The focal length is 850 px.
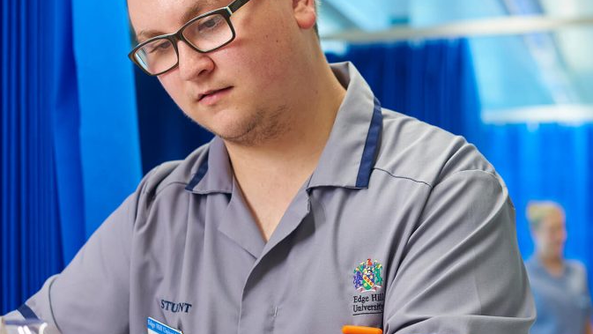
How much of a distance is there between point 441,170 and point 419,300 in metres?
0.21

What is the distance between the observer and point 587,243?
7.25 meters

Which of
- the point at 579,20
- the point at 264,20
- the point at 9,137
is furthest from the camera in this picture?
the point at 579,20

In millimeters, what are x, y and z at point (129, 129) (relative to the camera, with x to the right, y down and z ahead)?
(-332, -74, 1740)

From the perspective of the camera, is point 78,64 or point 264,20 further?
point 78,64

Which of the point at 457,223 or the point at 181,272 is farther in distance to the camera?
the point at 181,272

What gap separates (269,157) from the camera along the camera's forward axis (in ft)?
4.28

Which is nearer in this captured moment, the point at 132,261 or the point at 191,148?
the point at 132,261

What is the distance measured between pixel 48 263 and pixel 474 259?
88cm

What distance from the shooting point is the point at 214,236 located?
1295 mm

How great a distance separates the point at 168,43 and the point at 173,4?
0.07 m

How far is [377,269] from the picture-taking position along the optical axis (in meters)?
1.14

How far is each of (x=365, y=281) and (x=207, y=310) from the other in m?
0.24

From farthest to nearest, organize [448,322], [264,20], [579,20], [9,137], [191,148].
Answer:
1. [579,20]
2. [191,148]
3. [9,137]
4. [264,20]
5. [448,322]

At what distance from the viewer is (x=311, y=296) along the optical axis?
116cm

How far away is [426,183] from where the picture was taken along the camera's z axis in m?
1.14

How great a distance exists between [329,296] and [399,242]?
121mm

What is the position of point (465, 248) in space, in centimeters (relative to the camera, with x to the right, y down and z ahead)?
(21, 10, 106)

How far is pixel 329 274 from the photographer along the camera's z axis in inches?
45.6

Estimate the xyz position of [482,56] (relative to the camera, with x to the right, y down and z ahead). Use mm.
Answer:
(1343, -797, 6125)

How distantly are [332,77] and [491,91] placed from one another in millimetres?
6512

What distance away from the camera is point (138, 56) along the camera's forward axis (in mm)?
1263

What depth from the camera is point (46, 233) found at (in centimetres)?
160
